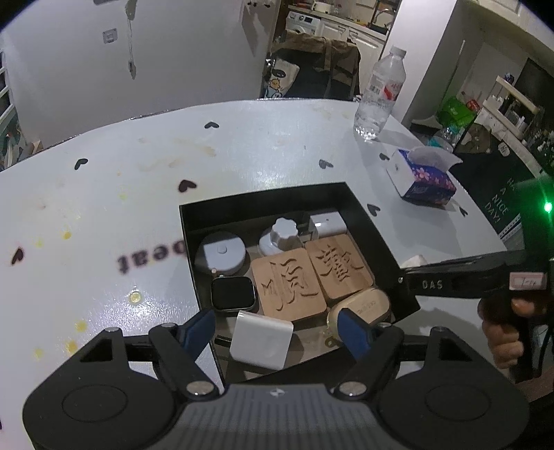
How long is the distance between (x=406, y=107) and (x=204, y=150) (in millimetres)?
1664

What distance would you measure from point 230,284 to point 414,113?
1856 millimetres

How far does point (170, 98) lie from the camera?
0.887m

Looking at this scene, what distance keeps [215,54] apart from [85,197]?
0.895 metres

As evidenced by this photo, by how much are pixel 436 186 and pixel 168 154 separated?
462mm

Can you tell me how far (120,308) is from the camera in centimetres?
23.8

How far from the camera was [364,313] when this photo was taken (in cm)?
24.0

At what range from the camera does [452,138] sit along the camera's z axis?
4.198 ft

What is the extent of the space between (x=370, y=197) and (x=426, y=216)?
4.65 inches

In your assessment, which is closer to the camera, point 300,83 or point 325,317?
point 325,317

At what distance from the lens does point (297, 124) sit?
1.583 feet

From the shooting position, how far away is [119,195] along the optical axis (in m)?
0.316

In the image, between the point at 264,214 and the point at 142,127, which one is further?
the point at 142,127

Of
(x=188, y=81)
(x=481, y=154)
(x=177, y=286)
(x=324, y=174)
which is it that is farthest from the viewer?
(x=481, y=154)

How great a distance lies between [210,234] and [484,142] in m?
1.661

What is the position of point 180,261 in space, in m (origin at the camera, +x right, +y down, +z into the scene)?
(-0.110, 0.010, 0.282)

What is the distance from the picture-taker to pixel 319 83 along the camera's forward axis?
1.007 m

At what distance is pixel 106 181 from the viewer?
32.5 centimetres

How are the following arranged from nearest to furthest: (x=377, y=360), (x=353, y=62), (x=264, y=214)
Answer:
(x=377, y=360), (x=264, y=214), (x=353, y=62)

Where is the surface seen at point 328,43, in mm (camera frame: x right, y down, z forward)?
(230, -924, 846)

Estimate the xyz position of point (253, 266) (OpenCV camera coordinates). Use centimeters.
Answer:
(-2.4, 1.4, 27.0)

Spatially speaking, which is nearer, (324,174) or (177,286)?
(177,286)

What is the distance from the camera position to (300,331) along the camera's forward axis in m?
0.261
